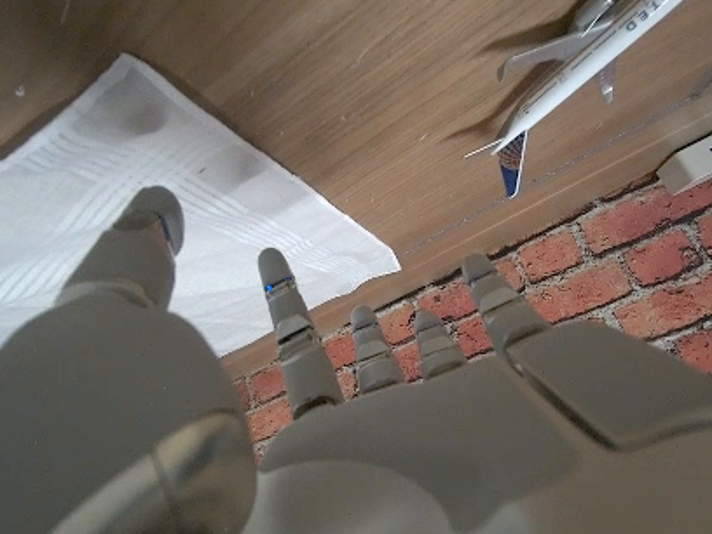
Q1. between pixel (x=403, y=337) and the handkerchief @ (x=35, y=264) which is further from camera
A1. Pixel (x=403, y=337)

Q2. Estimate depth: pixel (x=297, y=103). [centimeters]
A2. About 18 centimeters

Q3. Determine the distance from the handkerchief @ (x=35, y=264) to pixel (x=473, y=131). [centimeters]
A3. About 28 centimeters

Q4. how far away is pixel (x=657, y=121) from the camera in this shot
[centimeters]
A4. About 44 centimeters

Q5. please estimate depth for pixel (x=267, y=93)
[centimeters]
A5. About 17 centimeters

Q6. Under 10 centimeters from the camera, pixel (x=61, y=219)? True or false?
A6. False

